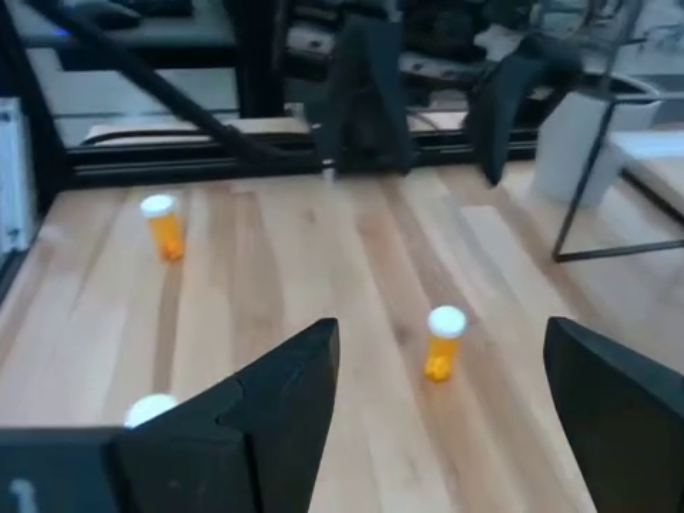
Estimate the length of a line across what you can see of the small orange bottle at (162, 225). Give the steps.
True size ≈ 6.4 cm
Endpoints: (155, 196), (171, 259)
Apparent size = √((171 - 155)² + (259 - 196)²) = 65 px
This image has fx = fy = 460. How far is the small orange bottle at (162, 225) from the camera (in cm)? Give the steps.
Distance = focal length × true size / apparent size = 460 × 6.4 / 65 = 45.3 cm
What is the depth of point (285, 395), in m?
0.069
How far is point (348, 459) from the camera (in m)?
0.312
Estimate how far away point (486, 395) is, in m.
0.361
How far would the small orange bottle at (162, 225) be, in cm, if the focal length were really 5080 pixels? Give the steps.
Distance = focal length × true size / apparent size = 5080 × 6.4 / 65 = 500.2 cm
